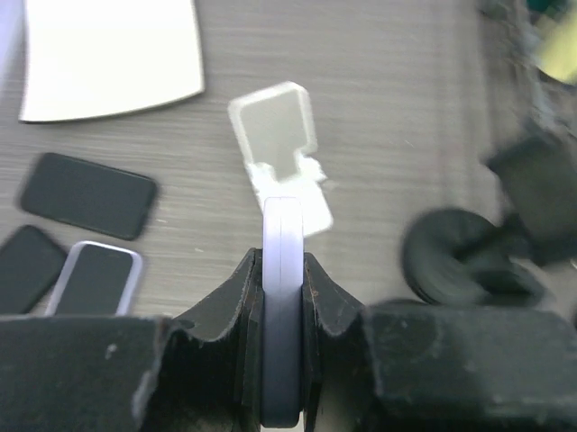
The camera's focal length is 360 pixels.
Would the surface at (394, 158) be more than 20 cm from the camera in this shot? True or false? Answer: true
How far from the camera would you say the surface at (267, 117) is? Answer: 31 cm
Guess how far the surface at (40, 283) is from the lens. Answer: 37 cm
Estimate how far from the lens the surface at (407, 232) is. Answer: 38 cm
